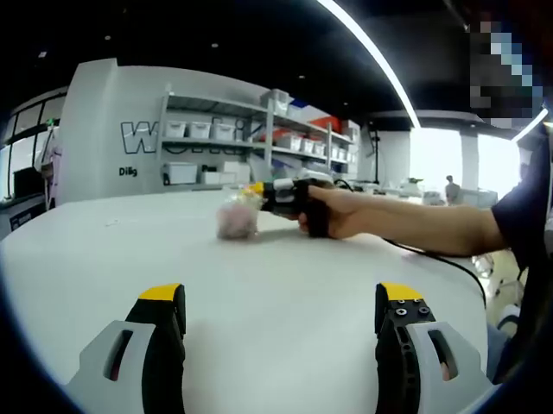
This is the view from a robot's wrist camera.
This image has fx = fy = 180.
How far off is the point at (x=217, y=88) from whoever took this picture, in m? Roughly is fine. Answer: 2.4 metres
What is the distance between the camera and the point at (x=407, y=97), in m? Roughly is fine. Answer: 2.3 metres
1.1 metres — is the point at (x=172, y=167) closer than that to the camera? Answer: no
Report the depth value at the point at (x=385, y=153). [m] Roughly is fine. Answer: 4.3 metres
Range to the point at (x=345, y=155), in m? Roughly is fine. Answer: 3.9 metres
